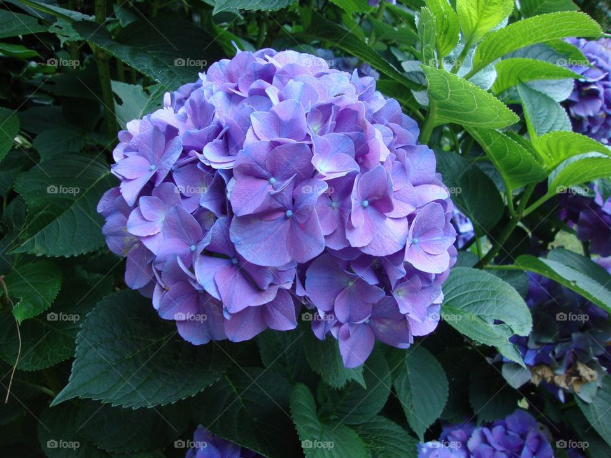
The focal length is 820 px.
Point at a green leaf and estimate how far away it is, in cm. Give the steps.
Pixel: (137, 357)
Endpoints: (77, 350), (224, 369)
Size in the image = √((224 − 77)² + (369 − 350)²) = 148 px
True size ≈ 7.0 cm
Depth = focal length × true size / size in the image = 820 × 7.0 / 148 = 38.8 cm
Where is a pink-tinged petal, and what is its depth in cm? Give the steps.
Pixel: (261, 239)
Endpoints: (230, 227), (290, 254)
Size in the image = √((290 − 230)² + (254 − 227)²) = 66 px
True size ≈ 2.8 cm
Depth = focal length × true size / size in the image = 820 × 2.8 / 66 = 34.8 cm
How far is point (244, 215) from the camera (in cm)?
34.3
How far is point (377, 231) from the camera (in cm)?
35.3
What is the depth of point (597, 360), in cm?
54.8
